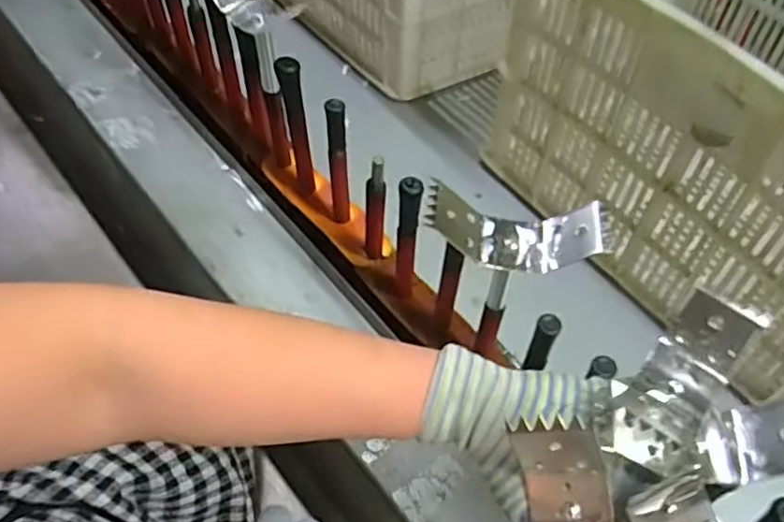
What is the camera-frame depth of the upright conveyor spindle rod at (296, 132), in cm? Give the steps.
Opposite edges: (285, 56), (303, 193)
Physical size across the view ~ 13.4 cm
Apparent size = sqrt((303 - 285)**2 + (193 - 56)**2) = 138 px
Focal length ~ 630 px
Depth = focal length * physical size / apparent size = 630 * 13.4 / 138 = 61.2 cm
